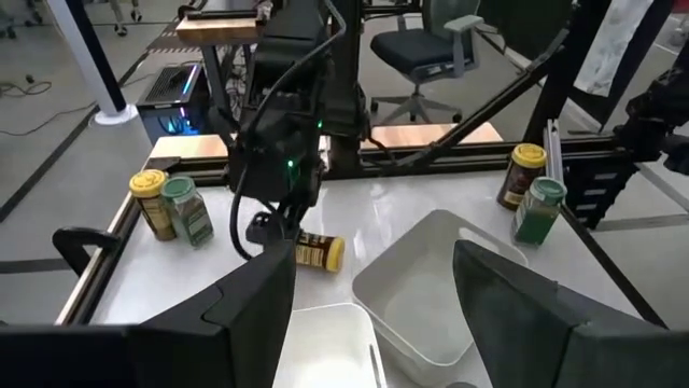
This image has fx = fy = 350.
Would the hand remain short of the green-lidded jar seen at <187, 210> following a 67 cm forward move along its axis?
no
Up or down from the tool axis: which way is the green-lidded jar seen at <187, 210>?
down
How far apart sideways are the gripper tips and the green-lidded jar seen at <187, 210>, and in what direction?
left 23.7 cm
